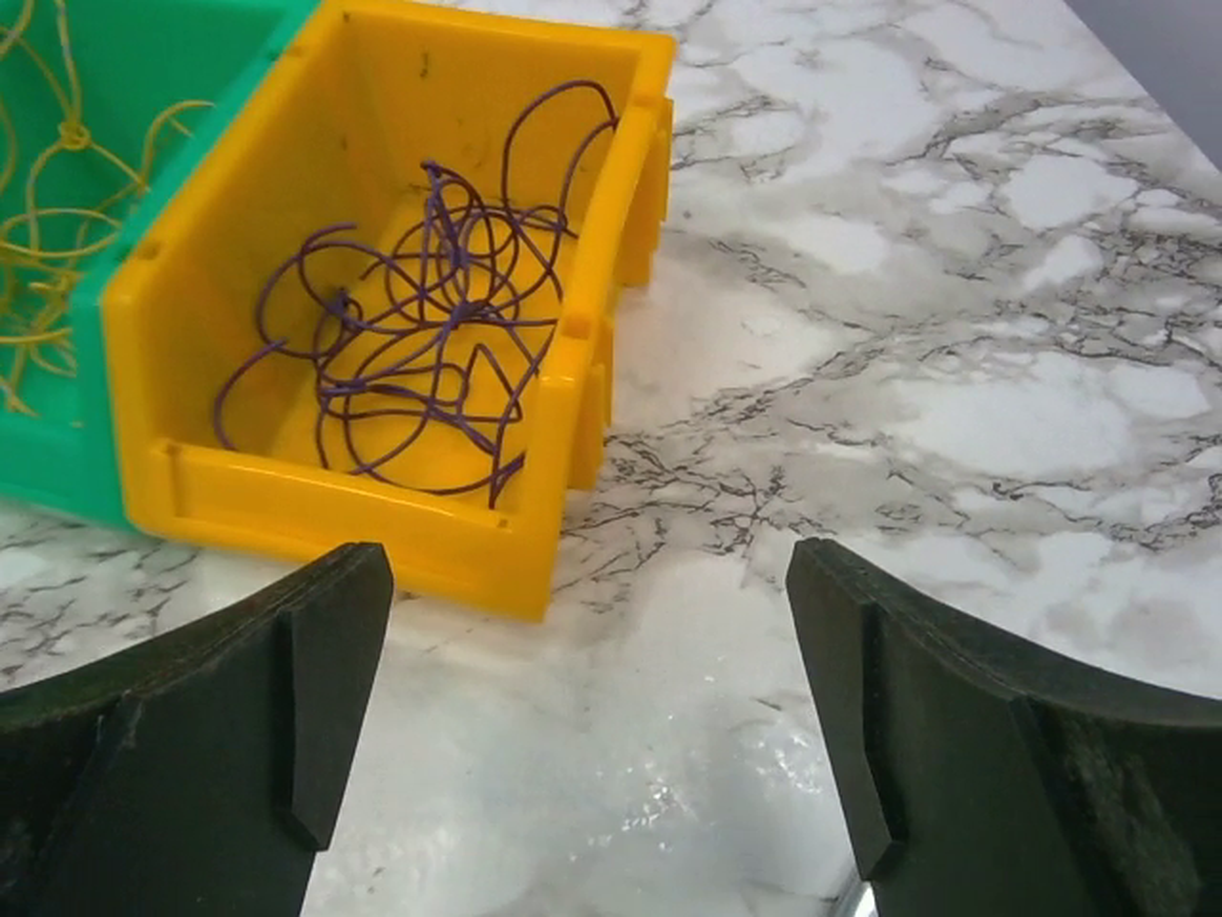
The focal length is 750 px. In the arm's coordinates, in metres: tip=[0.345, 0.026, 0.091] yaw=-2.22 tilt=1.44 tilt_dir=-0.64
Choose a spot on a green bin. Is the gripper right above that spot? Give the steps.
Green bin: pixel (60, 476)
Spot straight below the gripper: (604, 675)
Offset right in the picture ~ -0.150 m
Offset up in the picture ~ 0.046 m
Picture right, in the arm's axes = (cos(yaw), sin(yaw)) = (cos(-2.22), sin(-2.22)) = (-0.605, -0.797)
Picture up, in the arm's axes = (-sin(yaw), cos(yaw)) = (0.797, -0.605)
Move = offset right * picture right + offset up * picture up = -0.150 * (-0.605, -0.797) + 0.046 * (0.797, -0.605) = (0.127, 0.092) m
Goal = tip + move = (0.345, 0.026) + (0.127, 0.092) = (0.472, 0.118) m
Length of the move = sqrt(0.127**2 + 0.092**2) = 0.157 m
Lined up (within 0.02 m)? 0.157 >= 0.02, so no
